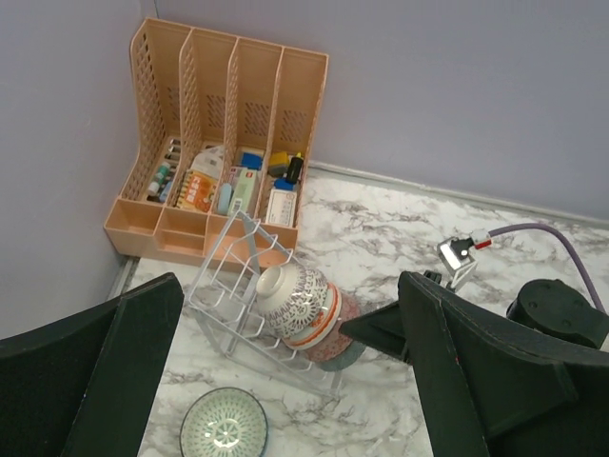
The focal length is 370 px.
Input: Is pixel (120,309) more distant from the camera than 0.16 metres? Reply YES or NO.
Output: NO
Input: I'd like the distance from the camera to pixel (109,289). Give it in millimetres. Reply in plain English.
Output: Pixel (109,289) sits 674 millimetres from the camera.
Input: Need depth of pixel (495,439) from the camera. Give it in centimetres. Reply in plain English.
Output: Pixel (495,439) has a depth from the camera of 7.5 centimetres.
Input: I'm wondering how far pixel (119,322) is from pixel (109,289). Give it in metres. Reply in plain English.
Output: Measured point to point, pixel (109,289) and pixel (119,322) are 0.656 metres apart.
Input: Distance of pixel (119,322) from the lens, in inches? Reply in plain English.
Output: In this image, the depth of pixel (119,322) is roughly 4.0 inches.
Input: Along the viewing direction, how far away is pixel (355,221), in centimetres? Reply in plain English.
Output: From the viewpoint of this photo, pixel (355,221) is 81.7 centimetres away.
